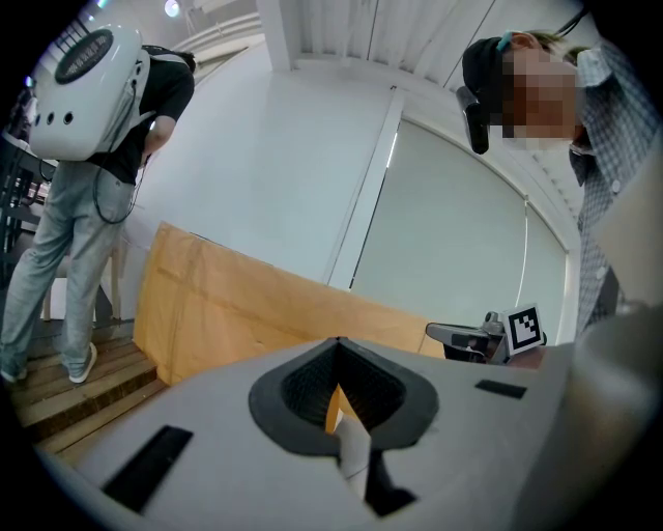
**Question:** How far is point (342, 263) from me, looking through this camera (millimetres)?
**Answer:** 714 millimetres

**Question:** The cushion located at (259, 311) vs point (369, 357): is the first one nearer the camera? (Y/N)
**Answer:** N

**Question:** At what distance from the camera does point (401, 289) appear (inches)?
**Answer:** 35 inches

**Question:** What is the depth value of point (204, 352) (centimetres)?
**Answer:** 58 centimetres

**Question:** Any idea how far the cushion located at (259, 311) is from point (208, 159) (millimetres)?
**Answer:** 1039 millimetres

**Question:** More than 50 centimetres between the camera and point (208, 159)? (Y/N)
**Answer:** Y

